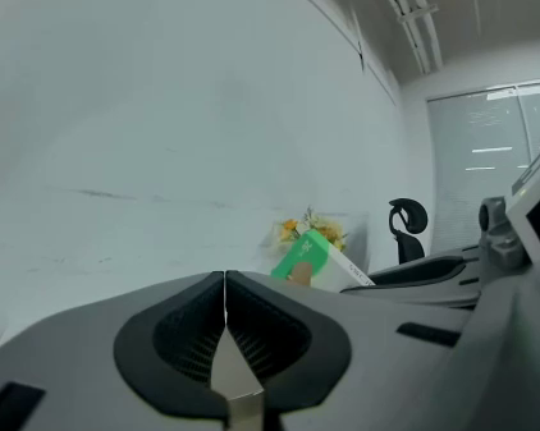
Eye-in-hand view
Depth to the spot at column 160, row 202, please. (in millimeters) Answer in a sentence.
From the lens, the spot at column 160, row 202 is about 343mm away.

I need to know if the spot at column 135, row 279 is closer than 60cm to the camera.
Yep.

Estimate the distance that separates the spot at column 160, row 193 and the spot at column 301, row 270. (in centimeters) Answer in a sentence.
The vector from the spot at column 160, row 193 to the spot at column 301, row 270 has a length of 30.7cm.

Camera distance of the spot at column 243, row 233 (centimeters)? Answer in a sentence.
The spot at column 243, row 233 lies at roughly 50.5cm from the camera.

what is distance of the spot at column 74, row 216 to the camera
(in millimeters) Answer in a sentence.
Looking through the camera, the spot at column 74, row 216 is about 232mm away.

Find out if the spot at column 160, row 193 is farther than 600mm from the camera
Nope.

